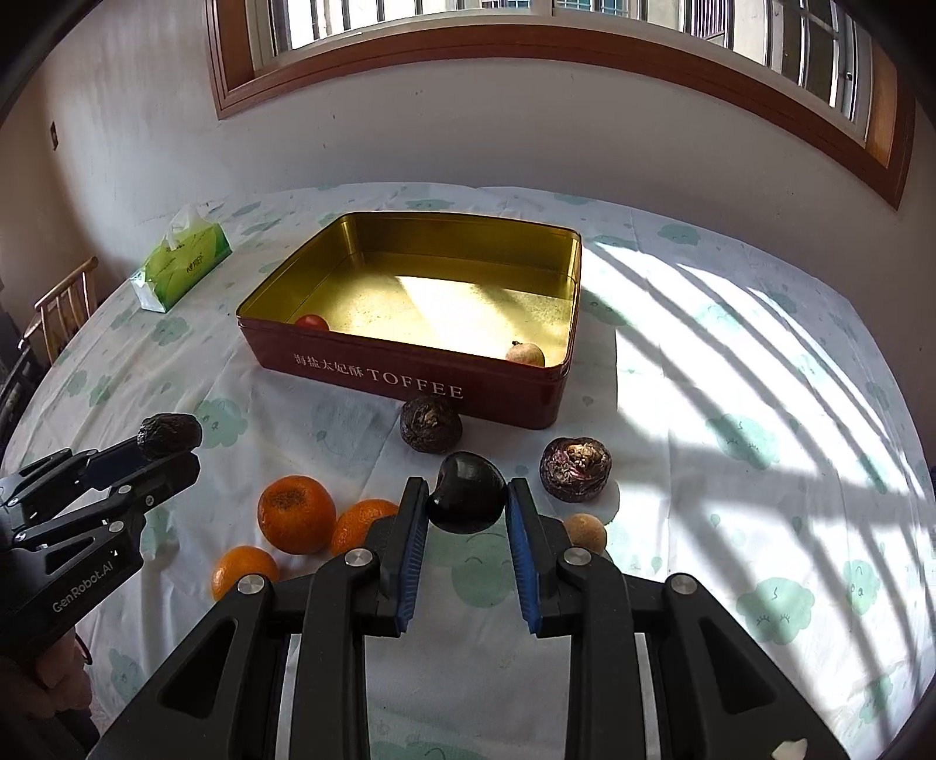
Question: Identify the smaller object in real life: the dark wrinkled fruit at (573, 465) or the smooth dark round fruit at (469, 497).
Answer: smooth dark round fruit

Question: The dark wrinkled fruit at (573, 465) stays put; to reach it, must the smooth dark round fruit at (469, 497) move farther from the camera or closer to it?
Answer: farther

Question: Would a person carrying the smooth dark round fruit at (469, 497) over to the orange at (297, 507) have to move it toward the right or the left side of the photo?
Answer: left

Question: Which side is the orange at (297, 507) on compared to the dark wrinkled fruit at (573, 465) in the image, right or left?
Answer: left

